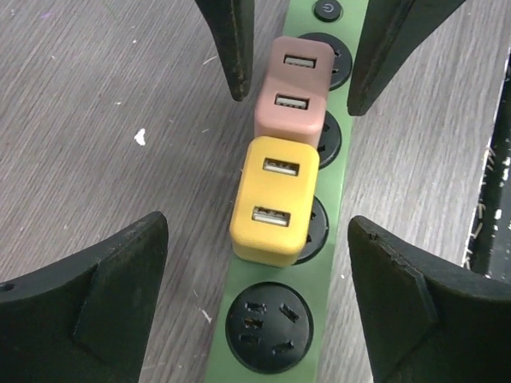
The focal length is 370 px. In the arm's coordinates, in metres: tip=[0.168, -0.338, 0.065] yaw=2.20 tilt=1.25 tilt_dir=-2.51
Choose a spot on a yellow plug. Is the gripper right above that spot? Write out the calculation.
Yellow plug: at (275, 199)
Going straight down, the gripper lands at: (257, 224)
Gap right in the picture ≈ 0.006 m
Gap up in the picture ≈ 0.000 m
Picture right, in the arm's axes = (cos(yaw), sin(yaw)) = (cos(2.20), sin(2.20)) = (-0.589, 0.808)
Picture up, in the arm's axes = (-sin(yaw), cos(yaw)) = (-0.808, -0.589)
Move = gap right × picture right + gap up × picture up = 0.006 × (-0.589, 0.808) + 0.000 × (-0.808, -0.589) = (-0.004, 0.005) m
New position = tip + move = (0.168, -0.338) + (-0.004, 0.005) = (0.164, -0.333) m
Distance to move = √((-0.004)² + 0.005²) = 0.006 m
Lined up (within 0.02 m)? 0.006 < 0.02, so yes
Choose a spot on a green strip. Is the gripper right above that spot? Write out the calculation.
Green strip: at (307, 276)
Going straight down, the gripper lands at: (257, 224)
Gap right in the picture ≈ 0.021 m
Gap up in the picture ≈ -0.018 m
Picture right, in the arm's axes = (cos(yaw), sin(yaw)) = (cos(2.20), sin(2.20)) = (-0.589, 0.808)
Picture up, in the arm's axes = (-sin(yaw), cos(yaw)) = (-0.808, -0.589)
Move = gap right × picture right + gap up × picture up = 0.021 × (-0.589, 0.808) + (-0.018) × (-0.808, -0.589) = (0.002, 0.028) m
New position = tip + move = (0.168, -0.338) + (0.002, 0.028) = (0.170, -0.310) m
Distance to move = √(0.002² + 0.028²) = 0.028 m
Lined up (within 0.02 m)? 0.028 ≥ 0.02, so no
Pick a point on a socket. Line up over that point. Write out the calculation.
Socket: at (270, 325)
Going straight down, the gripper lands at: (257, 224)
Gap right in the picture ≈ 0.005 m
Gap up in the picture ≈ -0.039 m
Picture right, in the arm's axes = (cos(yaw), sin(yaw)) = (cos(2.20), sin(2.20)) = (-0.589, 0.808)
Picture up, in the arm's axes = (-sin(yaw), cos(yaw)) = (-0.808, -0.589)
Move = gap right × picture right + gap up × picture up = 0.005 × (-0.589, 0.808) + (-0.039) × (-0.808, -0.589) = (0.029, 0.027) m
New position = tip + move = (0.168, -0.338) + (0.029, 0.027) = (0.197, -0.311) m
Distance to move = √(0.029² + 0.027²) = 0.040 m
Already lined up (within 0.02 m)? 0.040 ≥ 0.02, so no
